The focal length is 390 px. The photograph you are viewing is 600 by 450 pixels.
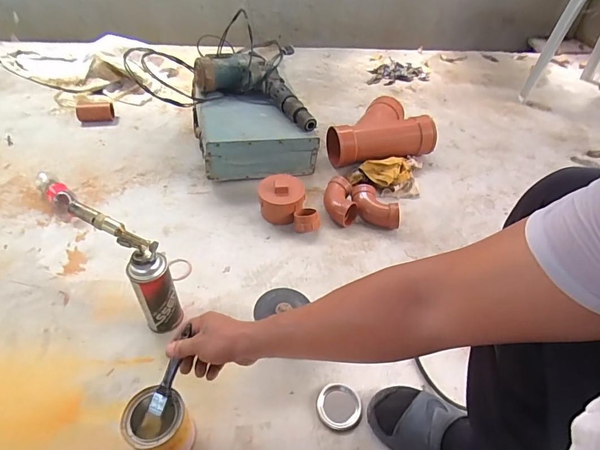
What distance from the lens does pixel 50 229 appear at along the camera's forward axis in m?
0.897

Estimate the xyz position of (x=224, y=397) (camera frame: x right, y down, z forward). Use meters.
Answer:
(-0.124, 0.282, 0.641)

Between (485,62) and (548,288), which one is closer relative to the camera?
(548,288)

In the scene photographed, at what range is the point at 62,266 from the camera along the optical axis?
82.7 cm

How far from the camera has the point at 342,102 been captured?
4.342 ft

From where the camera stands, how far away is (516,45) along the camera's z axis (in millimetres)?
1661

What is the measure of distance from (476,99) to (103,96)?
4.168ft

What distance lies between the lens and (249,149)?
0.969m

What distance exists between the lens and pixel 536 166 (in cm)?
112.3

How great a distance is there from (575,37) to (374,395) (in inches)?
64.27

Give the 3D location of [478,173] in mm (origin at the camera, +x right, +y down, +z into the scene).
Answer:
(483, -139, 1059)

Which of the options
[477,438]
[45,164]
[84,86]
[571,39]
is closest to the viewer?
[477,438]

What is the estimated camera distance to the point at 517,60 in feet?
4.835

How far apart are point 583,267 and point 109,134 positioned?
1.246m

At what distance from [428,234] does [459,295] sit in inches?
23.82

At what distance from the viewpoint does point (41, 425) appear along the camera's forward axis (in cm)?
59.9

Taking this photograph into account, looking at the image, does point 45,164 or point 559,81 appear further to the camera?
point 559,81

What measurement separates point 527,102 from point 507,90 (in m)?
0.086

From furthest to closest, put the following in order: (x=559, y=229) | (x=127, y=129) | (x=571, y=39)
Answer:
(x=571, y=39), (x=127, y=129), (x=559, y=229)

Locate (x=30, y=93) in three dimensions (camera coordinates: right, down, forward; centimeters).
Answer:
(-93.0, -45.2, 134.5)

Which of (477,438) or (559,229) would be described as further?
(477,438)

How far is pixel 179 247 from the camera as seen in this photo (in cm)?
87.3

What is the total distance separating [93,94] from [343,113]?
84.9 centimetres
